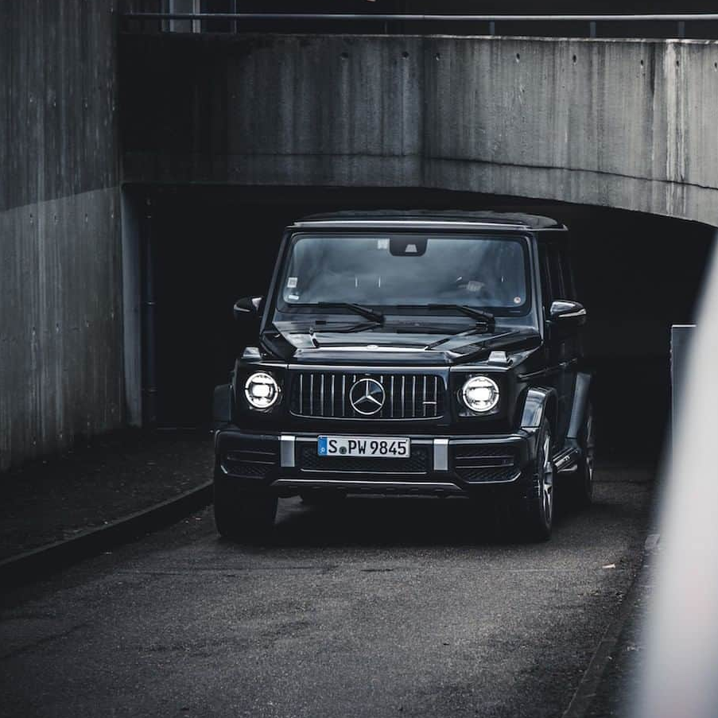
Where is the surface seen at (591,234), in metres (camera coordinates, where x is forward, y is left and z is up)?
(47.96, -3.95, 2.11)

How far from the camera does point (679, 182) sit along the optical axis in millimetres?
27016

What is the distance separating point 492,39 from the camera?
100ft

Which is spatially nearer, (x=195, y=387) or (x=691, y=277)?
(x=195, y=387)

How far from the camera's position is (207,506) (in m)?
22.0

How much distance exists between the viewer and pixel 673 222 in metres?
42.7

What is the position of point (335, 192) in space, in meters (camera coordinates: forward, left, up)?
(34.05, 0.28, 2.02)

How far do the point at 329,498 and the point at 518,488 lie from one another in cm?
450

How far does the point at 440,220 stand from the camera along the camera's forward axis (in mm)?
19523

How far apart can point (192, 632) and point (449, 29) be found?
38.6m

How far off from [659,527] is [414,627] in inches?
237

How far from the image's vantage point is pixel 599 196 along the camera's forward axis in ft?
95.5

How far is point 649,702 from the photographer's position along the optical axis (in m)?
2.94

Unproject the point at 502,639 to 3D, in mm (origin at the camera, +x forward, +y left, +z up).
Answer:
(12985, -660, -1293)

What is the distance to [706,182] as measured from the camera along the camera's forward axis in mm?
26019

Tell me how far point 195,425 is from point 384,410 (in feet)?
49.4

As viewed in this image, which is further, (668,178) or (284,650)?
(668,178)

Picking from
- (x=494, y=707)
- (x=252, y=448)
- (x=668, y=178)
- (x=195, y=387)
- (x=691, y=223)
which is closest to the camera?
(x=494, y=707)

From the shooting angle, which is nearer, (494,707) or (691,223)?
(494,707)

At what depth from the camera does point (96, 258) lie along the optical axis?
29.1 m

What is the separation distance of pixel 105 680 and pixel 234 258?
2861 centimetres

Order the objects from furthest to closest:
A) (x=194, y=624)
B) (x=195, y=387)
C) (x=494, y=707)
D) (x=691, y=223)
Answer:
(x=691, y=223)
(x=195, y=387)
(x=194, y=624)
(x=494, y=707)

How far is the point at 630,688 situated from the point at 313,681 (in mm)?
1907
